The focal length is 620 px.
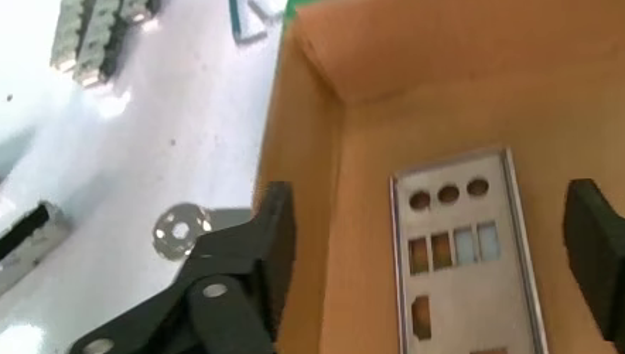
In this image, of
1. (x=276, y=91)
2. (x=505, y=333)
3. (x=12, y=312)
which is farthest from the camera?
(x=12, y=312)

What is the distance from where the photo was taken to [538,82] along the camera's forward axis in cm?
23.3

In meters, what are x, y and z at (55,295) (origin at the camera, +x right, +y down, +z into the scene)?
(-0.182, 0.085, 0.466)

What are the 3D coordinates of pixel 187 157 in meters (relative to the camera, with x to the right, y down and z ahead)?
(-0.092, -0.014, 0.478)

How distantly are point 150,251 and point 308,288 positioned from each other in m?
0.252

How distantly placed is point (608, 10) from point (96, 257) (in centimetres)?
38.6

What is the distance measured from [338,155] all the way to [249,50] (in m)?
0.274

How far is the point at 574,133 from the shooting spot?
0.216m

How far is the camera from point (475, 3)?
21.8 centimetres

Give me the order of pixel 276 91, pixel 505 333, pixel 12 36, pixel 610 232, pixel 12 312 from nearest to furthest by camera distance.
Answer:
pixel 610 232
pixel 505 333
pixel 276 91
pixel 12 312
pixel 12 36

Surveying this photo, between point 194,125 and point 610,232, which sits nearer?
point 610,232

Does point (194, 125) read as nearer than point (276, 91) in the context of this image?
No

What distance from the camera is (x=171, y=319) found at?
0.118m

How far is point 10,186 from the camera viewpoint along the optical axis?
554mm

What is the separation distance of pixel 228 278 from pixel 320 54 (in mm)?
145

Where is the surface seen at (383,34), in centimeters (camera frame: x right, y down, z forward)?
(2.8, -5.5, 23.7)

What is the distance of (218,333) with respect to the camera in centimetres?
10.8

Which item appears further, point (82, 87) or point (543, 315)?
point (82, 87)

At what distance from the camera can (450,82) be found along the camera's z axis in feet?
0.825

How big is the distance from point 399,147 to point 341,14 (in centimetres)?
5.7

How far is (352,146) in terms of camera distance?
10.14 inches

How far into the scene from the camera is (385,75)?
25.4 cm

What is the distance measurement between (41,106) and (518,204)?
0.507m
